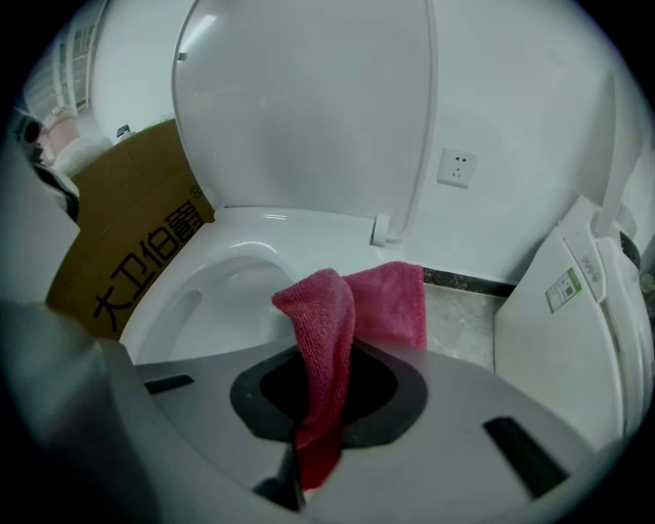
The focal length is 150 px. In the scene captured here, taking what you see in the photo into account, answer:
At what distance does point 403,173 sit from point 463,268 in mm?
565

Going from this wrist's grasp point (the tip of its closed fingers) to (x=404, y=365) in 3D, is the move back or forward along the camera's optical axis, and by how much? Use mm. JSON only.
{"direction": "back", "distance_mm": 48}

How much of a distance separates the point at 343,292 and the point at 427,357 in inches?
2.31

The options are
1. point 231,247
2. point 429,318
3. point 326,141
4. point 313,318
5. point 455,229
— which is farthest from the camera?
point 429,318

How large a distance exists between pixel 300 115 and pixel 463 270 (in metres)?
0.674

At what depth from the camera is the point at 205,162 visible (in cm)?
19.4

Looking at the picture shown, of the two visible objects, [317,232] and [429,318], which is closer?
[317,232]

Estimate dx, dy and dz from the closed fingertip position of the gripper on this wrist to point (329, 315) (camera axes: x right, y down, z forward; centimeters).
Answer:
(0.6, -2.1, -2.6)

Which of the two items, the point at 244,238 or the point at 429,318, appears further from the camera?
the point at 429,318

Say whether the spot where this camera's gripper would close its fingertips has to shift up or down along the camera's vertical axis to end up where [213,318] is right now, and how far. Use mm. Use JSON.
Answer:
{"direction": "down", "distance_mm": 71}

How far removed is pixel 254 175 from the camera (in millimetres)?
191

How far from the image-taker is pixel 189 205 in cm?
29.2

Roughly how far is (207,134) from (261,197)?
5.31 inches

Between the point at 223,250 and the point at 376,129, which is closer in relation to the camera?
the point at 376,129

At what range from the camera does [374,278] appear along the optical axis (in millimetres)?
113

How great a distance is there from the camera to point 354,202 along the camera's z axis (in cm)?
17.3

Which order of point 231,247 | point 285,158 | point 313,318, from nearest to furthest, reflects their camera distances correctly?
1. point 313,318
2. point 285,158
3. point 231,247

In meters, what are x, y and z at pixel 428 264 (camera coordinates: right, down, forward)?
(0.366, 0.027, 0.528)

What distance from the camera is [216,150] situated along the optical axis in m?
0.175

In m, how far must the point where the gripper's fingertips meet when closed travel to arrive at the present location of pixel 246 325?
0.284

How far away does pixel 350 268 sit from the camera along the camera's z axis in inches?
6.07

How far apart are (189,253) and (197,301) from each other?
97 mm

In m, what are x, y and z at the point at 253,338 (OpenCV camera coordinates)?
(-0.174, 0.181, 0.302)

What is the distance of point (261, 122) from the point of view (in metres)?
0.134

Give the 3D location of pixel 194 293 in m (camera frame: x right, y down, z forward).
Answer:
(-0.261, 0.069, 0.237)

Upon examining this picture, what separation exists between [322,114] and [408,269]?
160mm

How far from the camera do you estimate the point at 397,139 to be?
110 millimetres
